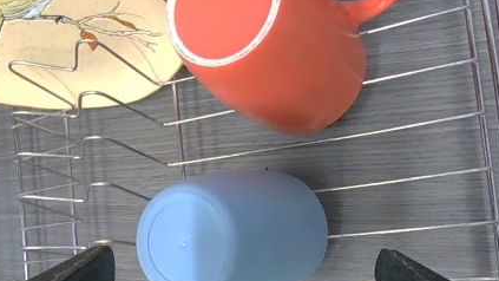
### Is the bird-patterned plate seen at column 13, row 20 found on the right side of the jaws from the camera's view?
nope

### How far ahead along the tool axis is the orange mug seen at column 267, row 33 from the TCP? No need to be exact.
around 9 centimeters

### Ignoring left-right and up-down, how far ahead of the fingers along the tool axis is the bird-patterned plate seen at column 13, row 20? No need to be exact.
around 18 centimeters

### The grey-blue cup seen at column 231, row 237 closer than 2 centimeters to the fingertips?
nope

